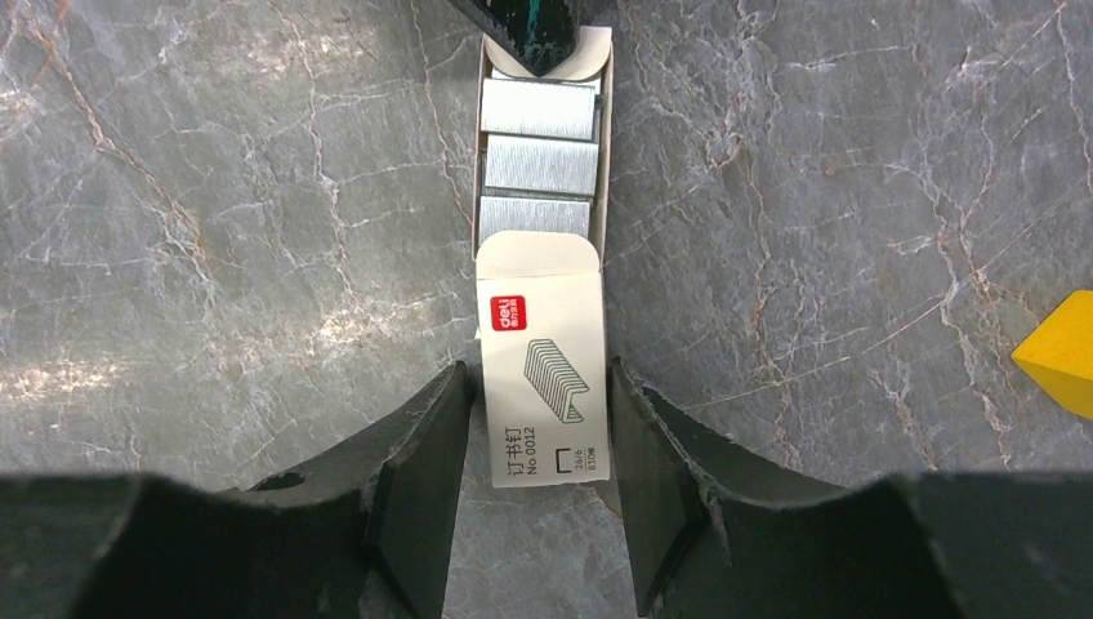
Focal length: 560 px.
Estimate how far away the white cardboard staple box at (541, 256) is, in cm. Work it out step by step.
Physical span ≈ 3.0 cm
Opposite edges: (476, 256), (602, 257)
Span in pixels = √((602 - 476)² + (257 - 256)²) = 126 px
Distance from the camera = focal length × physical span / span in pixels = 560 × 3.0 / 126 = 13.3 cm
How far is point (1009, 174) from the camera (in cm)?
14.7
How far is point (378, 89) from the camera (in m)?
0.14
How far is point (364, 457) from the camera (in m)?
0.08
